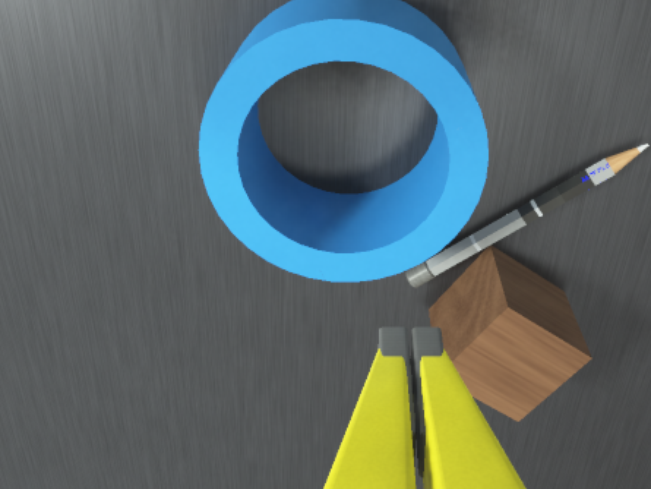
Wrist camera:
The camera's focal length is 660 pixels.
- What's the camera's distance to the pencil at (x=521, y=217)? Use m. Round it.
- Estimated at 0.29 m.
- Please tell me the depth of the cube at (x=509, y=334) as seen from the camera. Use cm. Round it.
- The depth is 27 cm.
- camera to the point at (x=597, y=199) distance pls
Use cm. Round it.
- 29 cm.
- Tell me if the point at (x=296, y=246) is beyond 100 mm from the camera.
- Yes.
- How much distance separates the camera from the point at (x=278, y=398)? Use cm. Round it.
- Around 37 cm.
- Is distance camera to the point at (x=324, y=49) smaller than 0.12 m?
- No.
